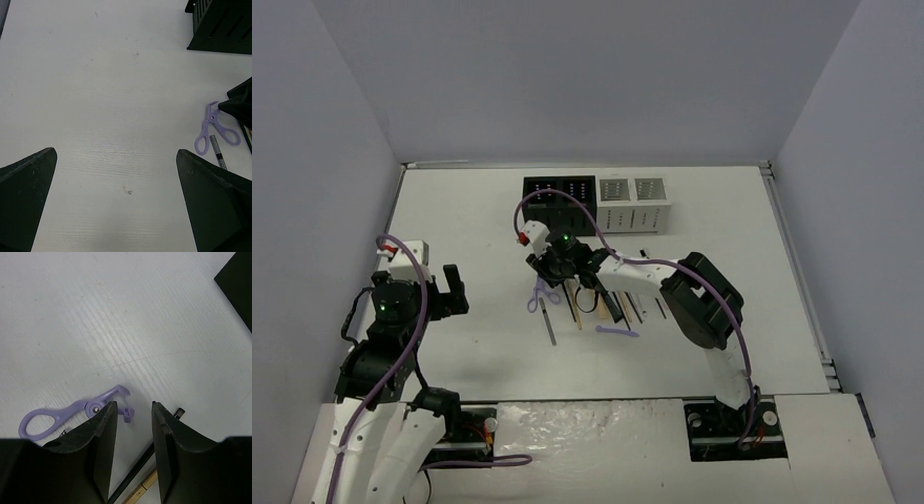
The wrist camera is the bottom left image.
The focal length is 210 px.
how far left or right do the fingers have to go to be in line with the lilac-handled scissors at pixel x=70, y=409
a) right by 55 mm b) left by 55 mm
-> b)
